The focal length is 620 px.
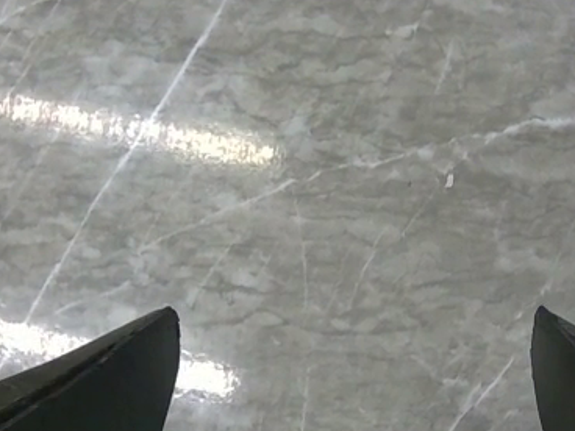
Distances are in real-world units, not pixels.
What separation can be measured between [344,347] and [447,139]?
0.124 meters

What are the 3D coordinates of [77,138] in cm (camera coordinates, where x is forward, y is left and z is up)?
(35.8, 11.4, 4.2)

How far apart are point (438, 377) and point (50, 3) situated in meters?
0.295

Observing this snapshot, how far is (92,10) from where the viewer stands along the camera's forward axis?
360 mm

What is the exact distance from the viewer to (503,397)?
0.309m

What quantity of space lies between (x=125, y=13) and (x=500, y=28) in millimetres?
204

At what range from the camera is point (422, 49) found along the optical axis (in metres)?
0.326

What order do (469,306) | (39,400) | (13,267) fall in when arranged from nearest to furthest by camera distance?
(39,400) → (469,306) → (13,267)

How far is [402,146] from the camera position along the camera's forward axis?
326mm

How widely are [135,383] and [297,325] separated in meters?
0.208

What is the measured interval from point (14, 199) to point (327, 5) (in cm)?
20.2

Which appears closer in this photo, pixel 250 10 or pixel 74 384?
pixel 74 384

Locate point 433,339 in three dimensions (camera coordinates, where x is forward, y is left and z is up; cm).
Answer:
(31.8, -7.8, -6.6)

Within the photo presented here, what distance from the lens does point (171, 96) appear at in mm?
350

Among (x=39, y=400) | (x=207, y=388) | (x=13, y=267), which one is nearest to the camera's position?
(x=39, y=400)

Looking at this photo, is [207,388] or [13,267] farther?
[13,267]

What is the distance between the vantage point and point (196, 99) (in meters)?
0.347

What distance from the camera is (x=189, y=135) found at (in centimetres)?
34.7

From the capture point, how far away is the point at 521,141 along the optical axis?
315 mm

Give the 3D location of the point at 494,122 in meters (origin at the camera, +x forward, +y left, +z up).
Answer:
(0.318, -0.110, 0.050)

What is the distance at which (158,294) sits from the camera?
346 mm

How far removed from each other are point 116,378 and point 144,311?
233mm
